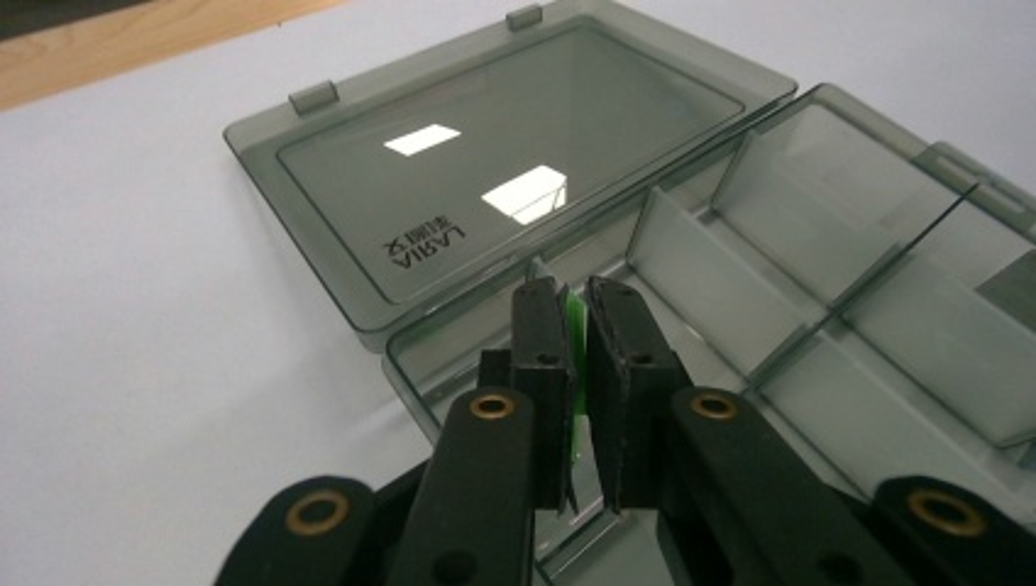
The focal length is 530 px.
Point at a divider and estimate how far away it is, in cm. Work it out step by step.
Position in the image: (697, 286)
Edges: (643, 232), (778, 345)
Size in the image = √((778 − 643)² + (345 − 232)²) = 176 px
Real size ≈ 5.6 cm
Depth = focal length × real size / size in the image = 530 × 5.6 / 176 = 16.9 cm
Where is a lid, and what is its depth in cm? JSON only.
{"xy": [514, 172], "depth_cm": 21.8}
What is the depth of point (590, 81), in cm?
25.2
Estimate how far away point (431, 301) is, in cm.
15.1
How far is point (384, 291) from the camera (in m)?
0.167
